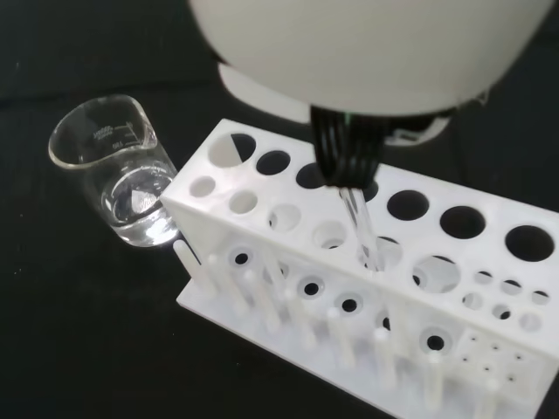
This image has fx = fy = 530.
[INFO] camera depth of the white test tube rack at pixel (x=288, y=252) (cm): 28.5
[INFO] nearer to lens (the spot at (x=191, y=257) / the spot at (x=107, y=146)): spot at (x=191, y=257)
[INFO] the spot at (x=481, y=344) z distance from camera (cm): 30.5
[INFO] closest between the spot at (x=39, y=46) and the spot at (x=224, y=140): spot at (x=224, y=140)
[INFO] deeper object, the spot at (x=441, y=137) vs the spot at (x=383, y=348): spot at (x=441, y=137)
[INFO] the white test tube rack at pixel (x=288, y=252) → the spot at (x=441, y=137) length (cm): 20.2
